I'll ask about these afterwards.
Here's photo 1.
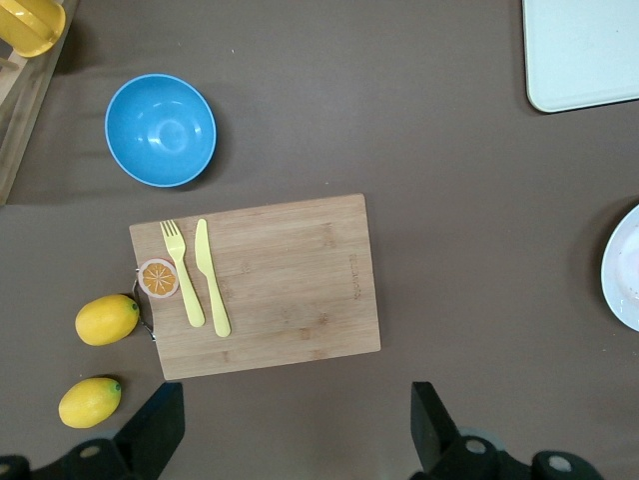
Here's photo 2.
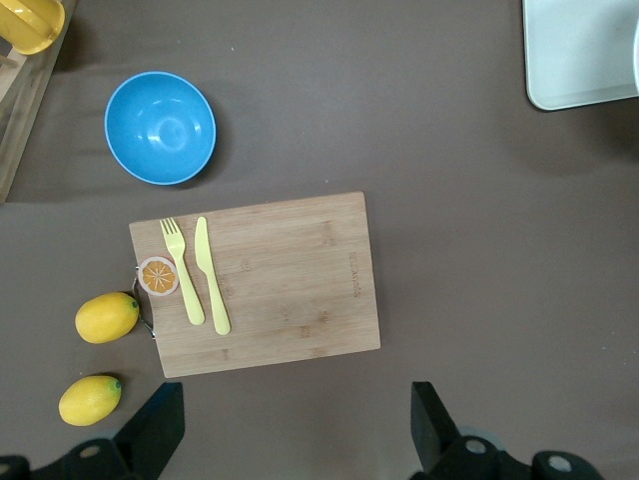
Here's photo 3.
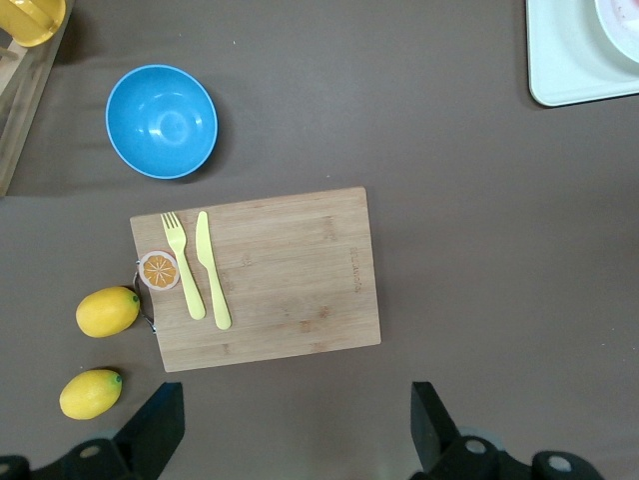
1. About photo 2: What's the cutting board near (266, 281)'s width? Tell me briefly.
That'd be about 32.5 centimeters.
